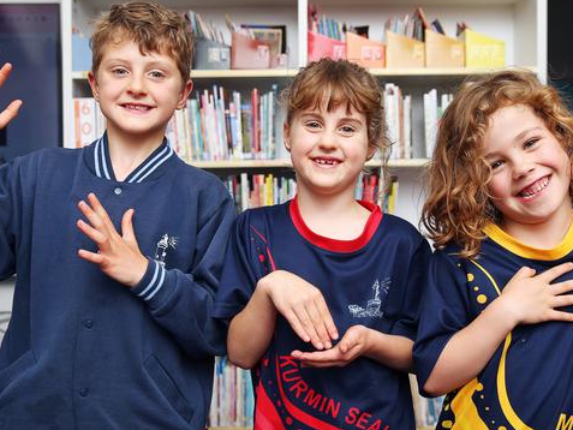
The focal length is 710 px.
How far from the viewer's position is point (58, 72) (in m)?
2.96

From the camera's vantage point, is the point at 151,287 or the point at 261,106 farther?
the point at 261,106

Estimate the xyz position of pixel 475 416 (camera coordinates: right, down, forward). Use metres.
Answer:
(0.29, 0.31, 1.10)

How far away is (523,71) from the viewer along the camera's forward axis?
4.40 ft

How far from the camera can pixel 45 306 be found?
114 cm

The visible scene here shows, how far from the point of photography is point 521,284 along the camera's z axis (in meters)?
1.09

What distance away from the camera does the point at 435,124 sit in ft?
8.71

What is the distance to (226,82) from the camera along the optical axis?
2.84m

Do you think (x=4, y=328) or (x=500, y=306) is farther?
(x=4, y=328)

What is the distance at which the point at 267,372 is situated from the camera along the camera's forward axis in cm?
118

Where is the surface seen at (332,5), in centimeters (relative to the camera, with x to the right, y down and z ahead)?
(19, -87, 294)

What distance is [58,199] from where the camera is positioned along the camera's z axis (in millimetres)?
1174

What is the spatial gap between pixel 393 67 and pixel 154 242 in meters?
1.74

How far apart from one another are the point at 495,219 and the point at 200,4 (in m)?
2.05

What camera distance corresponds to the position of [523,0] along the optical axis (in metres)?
2.80

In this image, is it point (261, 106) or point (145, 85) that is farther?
point (261, 106)

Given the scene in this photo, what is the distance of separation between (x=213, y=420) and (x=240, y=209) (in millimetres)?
815

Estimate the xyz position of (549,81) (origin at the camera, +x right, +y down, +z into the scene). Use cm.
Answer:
(102, -52, 271)

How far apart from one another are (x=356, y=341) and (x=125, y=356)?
368mm

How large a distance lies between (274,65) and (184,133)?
1.45 feet

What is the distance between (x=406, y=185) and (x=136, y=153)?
1.87m
